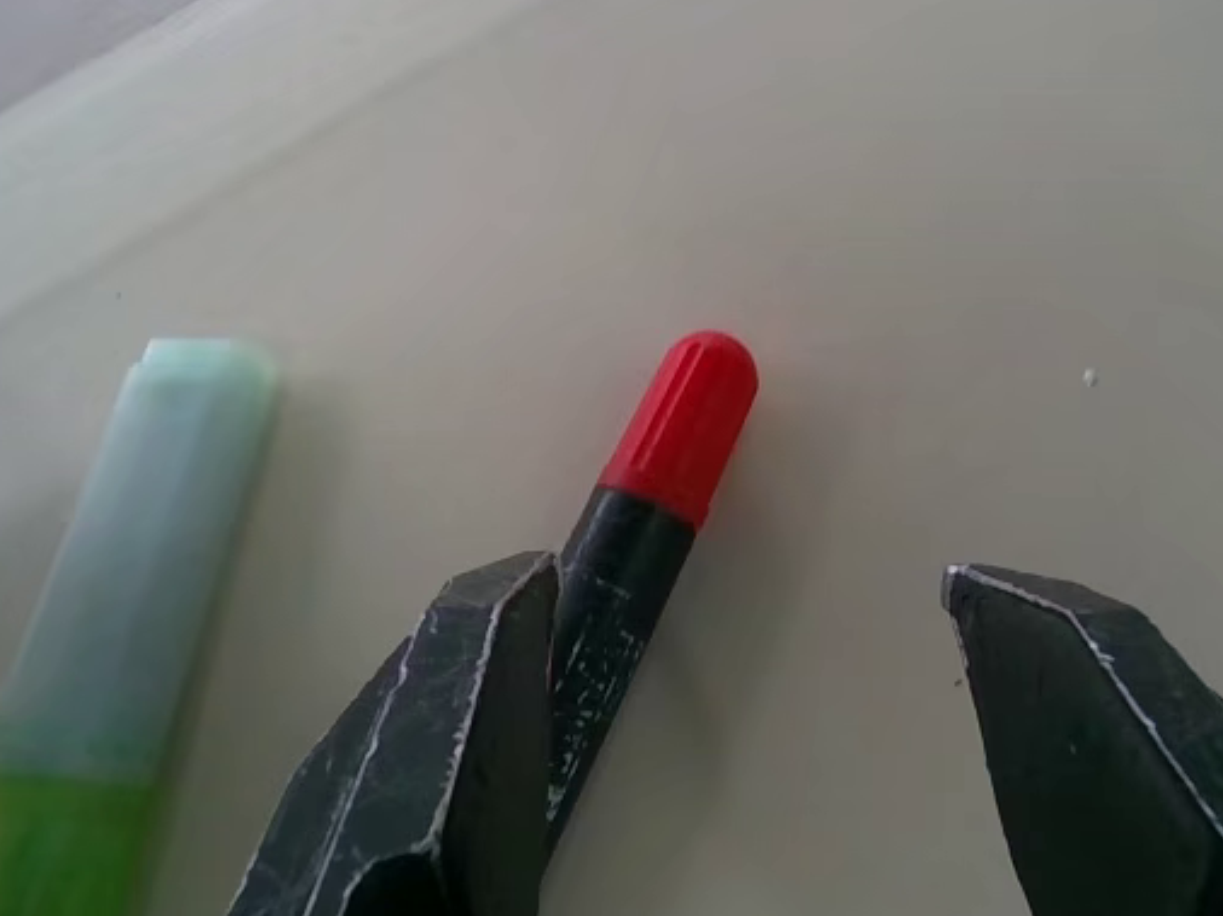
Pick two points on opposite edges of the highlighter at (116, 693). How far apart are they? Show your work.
Actual size ≈ 2.4 cm
Edge pixels: (18, 655), (178, 718)
Size in pixels = √((178 − 18)² + (718 − 655)²) = 172 px
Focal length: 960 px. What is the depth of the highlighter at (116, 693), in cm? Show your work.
Distance = focal length × actual size ÷ size in pixels = 960 × 2.4 ÷ 172 = 13.4 cm
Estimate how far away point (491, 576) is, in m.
0.09
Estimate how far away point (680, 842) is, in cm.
12.0
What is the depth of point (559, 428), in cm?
14.7
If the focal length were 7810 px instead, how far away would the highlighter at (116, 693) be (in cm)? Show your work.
Distance = focal length × actual size ÷ size in pixels = 7810 × 2.4 ÷ 172 = 109.0 cm
